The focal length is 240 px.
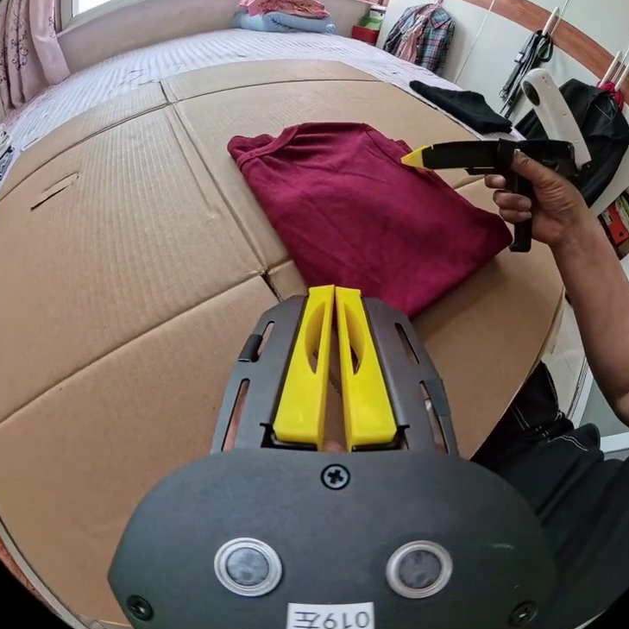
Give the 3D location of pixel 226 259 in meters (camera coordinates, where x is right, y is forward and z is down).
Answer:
(-0.108, 0.281, -0.065)

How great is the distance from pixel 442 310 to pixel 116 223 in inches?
19.27

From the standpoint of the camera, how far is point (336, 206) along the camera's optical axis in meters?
0.303

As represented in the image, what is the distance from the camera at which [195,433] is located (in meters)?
0.207

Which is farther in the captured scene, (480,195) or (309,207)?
(480,195)

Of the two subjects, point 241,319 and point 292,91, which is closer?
point 241,319

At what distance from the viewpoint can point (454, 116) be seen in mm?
678

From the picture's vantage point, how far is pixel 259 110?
44.3 centimetres

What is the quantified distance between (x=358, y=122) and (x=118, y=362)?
0.658 meters

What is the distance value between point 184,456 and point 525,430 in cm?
50.5

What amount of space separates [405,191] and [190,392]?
0.388m

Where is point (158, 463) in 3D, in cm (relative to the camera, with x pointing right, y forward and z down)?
(-15.4, 18.9, 15.0)

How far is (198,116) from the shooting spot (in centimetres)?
41.2

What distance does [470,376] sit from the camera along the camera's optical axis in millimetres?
271

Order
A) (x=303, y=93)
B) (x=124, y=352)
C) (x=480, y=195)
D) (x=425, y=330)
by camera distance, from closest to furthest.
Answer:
(x=124, y=352) → (x=425, y=330) → (x=480, y=195) → (x=303, y=93)

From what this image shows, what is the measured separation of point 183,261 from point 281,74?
82.5 cm

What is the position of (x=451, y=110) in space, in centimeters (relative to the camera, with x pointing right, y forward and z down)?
(56.2, 67.4, -82.7)

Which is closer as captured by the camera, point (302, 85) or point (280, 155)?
point (280, 155)

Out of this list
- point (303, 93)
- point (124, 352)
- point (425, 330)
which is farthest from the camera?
point (303, 93)

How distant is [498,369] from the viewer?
11.08 inches

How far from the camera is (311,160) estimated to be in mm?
340

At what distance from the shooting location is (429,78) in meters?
0.921

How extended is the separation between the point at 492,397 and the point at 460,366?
0.071m
